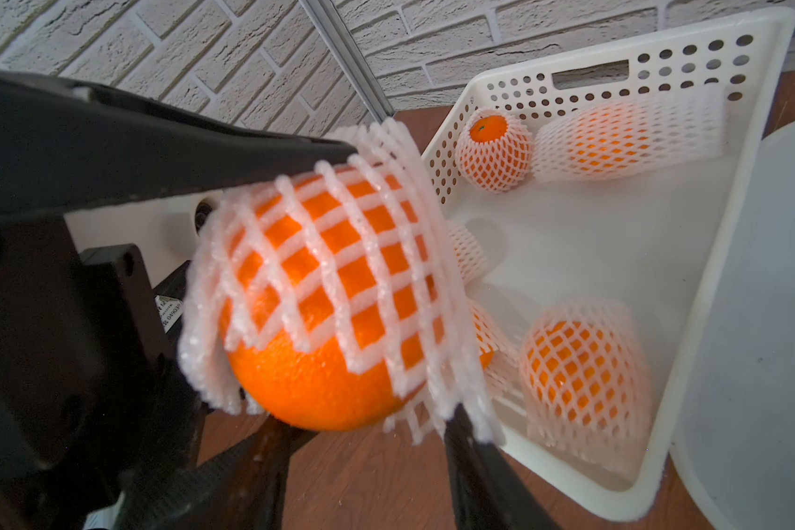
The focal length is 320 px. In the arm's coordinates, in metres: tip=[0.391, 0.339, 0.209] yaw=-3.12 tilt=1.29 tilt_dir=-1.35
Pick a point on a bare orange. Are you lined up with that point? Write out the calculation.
Bare orange: at (310, 391)
Where the gripper would land if lowered vertically: (372, 424)
Offset right in the image: about 0.007 m, after correcting for the viewing angle (in raw pixels, the point is left of the landing spot)
Offset up in the image: about -0.003 m
Image right, in the arm's axes = (cos(yaw), sin(yaw)) = (cos(-3.12), sin(-3.12)) = (-1.000, -0.022)
Image up, in the arm's axes = (-sin(yaw), cos(yaw)) = (0.022, -1.000)
Move = offset right * image right + offset up * image up = 0.007 * (-1.000, -0.022) + (-0.003) * (0.022, -1.000) = (-0.007, 0.003) m
Goal = tip + move = (0.391, 0.339) + (-0.007, 0.003) = (0.384, 0.342) m
Distance to move = sqrt((-0.007)^2 + 0.003^2) = 0.008 m
Lined up (within 0.02 m)? 0.008 < 0.02, so yes
